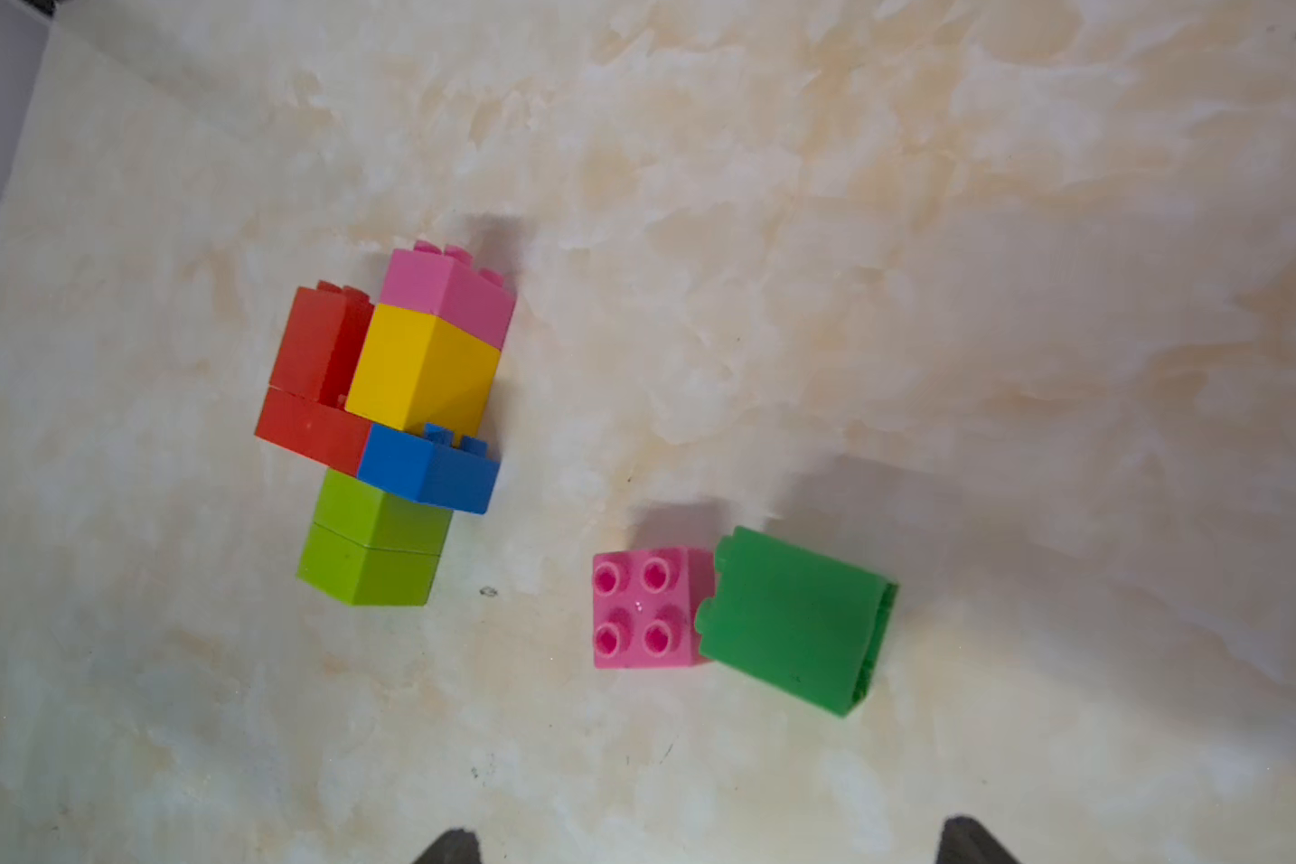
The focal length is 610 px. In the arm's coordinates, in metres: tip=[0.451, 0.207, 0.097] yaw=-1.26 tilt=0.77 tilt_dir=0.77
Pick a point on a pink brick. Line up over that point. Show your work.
Pink brick: at (647, 610)
Where the gripper would land: (828, 775)
Gap right in the picture ≈ -0.045 m
Gap up in the picture ≈ 0.042 m
Picture right, in the arm's axes = (cos(yaw), sin(yaw)) = (cos(-1.26), sin(-1.26)) = (0.306, -0.952)
Picture up, in the arm's axes = (-sin(yaw), cos(yaw)) = (0.952, 0.306)
Move = gap right × picture right + gap up × picture up = -0.045 × (0.306, -0.952) + 0.042 × (0.952, 0.306) = (0.026, 0.056) m
New position = tip + move = (0.451, 0.207) + (0.026, 0.056) = (0.477, 0.263) m
Length of the move = √(0.026² + 0.056²) = 0.062 m
Already lined up (within 0.02 m)? 0.062 ≥ 0.02, so no
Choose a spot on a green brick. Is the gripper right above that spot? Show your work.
Green brick: at (793, 617)
Where the gripper would land: (828, 775)
Gap right in the picture ≈ 0.001 m
Gap up in the picture ≈ 0.039 m
Picture right, in the arm's axes = (cos(yaw), sin(yaw)) = (cos(-1.26), sin(-1.26)) = (0.306, -0.952)
Picture up, in the arm's axes = (-sin(yaw), cos(yaw)) = (0.952, 0.306)
Move = gap right × picture right + gap up × picture up = 0.001 × (0.306, -0.952) + 0.039 × (0.952, 0.306) = (0.037, 0.011) m
New position = tip + move = (0.451, 0.207) + (0.037, 0.011) = (0.488, 0.218) m
Length of the move = √(0.037² + 0.011²) = 0.039 m
Lined up (within 0.02 m)? 0.039 ≥ 0.02, so no
